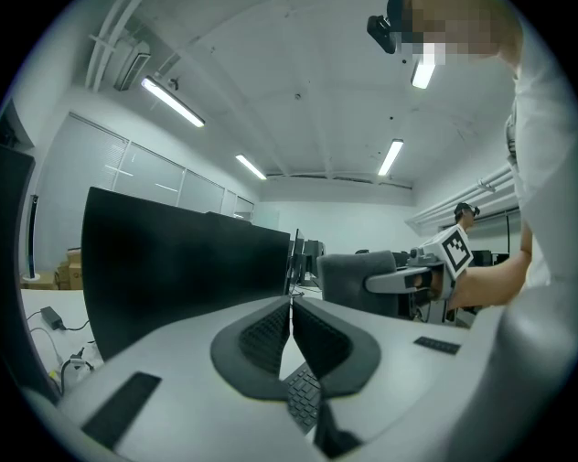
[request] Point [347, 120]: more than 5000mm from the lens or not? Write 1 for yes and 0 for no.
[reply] 0
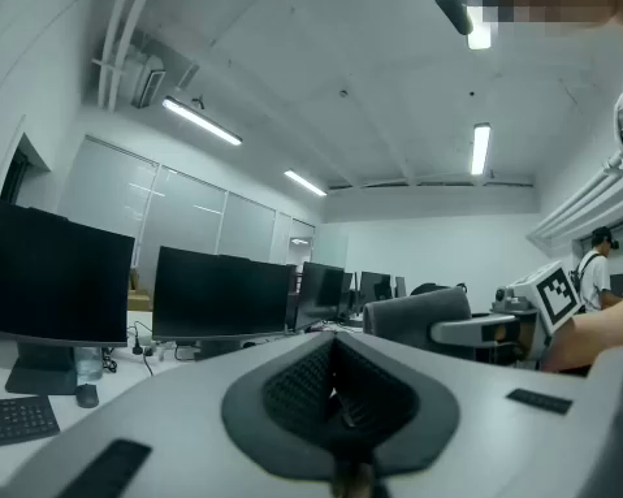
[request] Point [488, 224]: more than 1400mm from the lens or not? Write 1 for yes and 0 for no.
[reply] 1
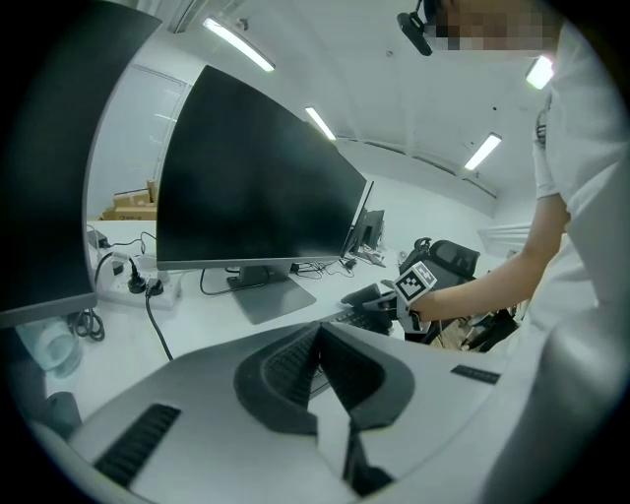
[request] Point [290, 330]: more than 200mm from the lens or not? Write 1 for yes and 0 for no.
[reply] 0
